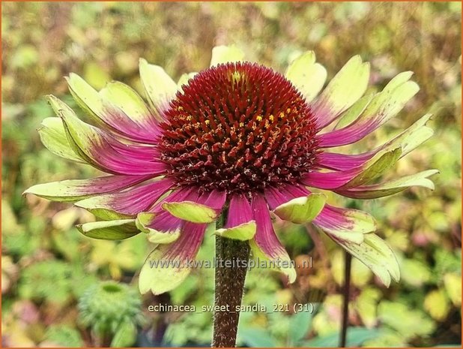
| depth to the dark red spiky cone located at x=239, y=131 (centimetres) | 16.9 |
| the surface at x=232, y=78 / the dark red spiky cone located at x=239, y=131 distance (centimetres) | 1.5 |
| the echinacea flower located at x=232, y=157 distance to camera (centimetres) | 16.7 |
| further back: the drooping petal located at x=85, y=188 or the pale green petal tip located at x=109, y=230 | drooping petal |
